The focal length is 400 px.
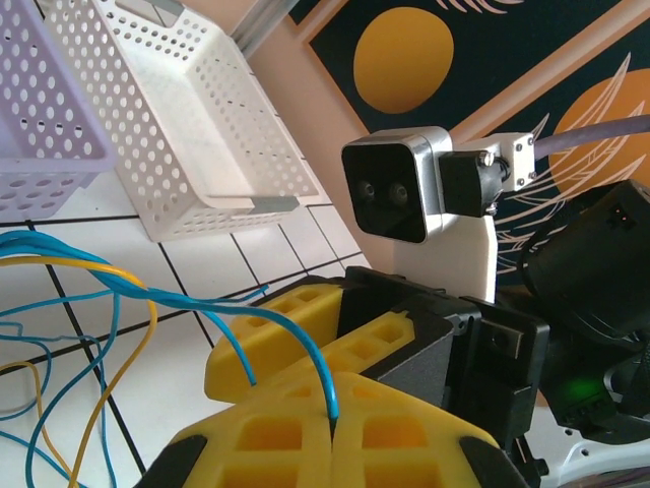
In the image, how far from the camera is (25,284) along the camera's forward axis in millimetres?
268

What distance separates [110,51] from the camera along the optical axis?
14.02 inches

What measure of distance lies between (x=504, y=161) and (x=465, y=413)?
0.096 m

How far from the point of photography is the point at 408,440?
0.237 ft

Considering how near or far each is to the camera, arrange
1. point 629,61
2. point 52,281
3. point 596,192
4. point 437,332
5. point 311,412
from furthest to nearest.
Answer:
point 629,61 → point 52,281 → point 596,192 → point 437,332 → point 311,412

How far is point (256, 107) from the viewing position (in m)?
0.531

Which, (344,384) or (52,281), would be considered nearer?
(344,384)

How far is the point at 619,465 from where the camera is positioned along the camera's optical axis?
0.333m

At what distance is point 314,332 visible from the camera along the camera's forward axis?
0.160 m

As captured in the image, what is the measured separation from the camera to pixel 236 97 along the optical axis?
54.4cm

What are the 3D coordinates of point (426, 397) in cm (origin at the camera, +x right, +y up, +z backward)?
(3.2, -4.7, -12.5)

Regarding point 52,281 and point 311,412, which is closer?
point 311,412

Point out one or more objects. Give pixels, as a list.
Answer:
- blue cable (305, 341)

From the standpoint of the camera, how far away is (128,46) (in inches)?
18.97

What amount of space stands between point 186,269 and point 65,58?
0.798 ft

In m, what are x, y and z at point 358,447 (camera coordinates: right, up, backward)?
(0.005, -0.031, -0.062)

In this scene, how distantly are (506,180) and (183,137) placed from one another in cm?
42.2

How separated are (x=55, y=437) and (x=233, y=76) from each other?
1.516 feet
